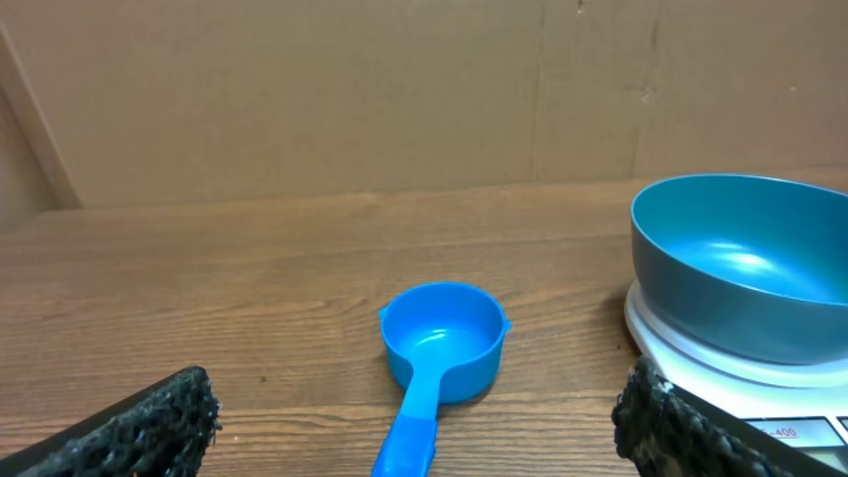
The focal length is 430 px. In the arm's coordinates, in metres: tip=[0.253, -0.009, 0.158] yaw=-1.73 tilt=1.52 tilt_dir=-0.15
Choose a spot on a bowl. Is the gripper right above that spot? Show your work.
Bowl: pixel (742, 263)
Going straight down, the gripper lands: below the image
Offset right in the image: about 0.248 m
Offset up in the image: about 0.223 m
Image right, in the arm's axes = (cos(yaw), sin(yaw)) = (cos(-1.73), sin(-1.73)) = (-0.159, -0.987)
Image up, in the arm's axes = (-sin(yaw), cos(yaw)) = (0.987, -0.159)
Move = offset right * image right + offset up * image up = 0.248 * (-0.159, -0.987) + 0.223 * (0.987, -0.159) = (0.181, -0.280) m
Target = tip + move = (0.253, -0.009) + (0.181, -0.280) = (0.434, -0.289) m
Distance to move = sqrt(0.181^2 + (-0.280)^2) = 0.333 m
Lined up (within 0.02 m)? 0.333 >= 0.02, so no
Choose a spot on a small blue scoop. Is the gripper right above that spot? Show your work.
Small blue scoop: pixel (441, 347)
Going straight down, the gripper lands: below the image
Offset right in the image: about 0.005 m
Offset up in the image: about 0.181 m
Image right, in the arm's axes = (cos(yaw), sin(yaw)) = (cos(-1.73), sin(-1.73)) = (-0.159, -0.987)
Image up, in the arm's axes = (-sin(yaw), cos(yaw)) = (0.987, -0.159)
Move = offset right * image right + offset up * image up = 0.005 * (-0.159, -0.987) + 0.181 * (0.987, -0.159) = (0.178, -0.034) m
Target = tip + move = (0.253, -0.009) + (0.178, -0.034) = (0.431, -0.043) m
Distance to move = sqrt(0.178^2 + (-0.034)^2) = 0.181 m
Lined up (within 0.02 m)? 0.181 >= 0.02, so no
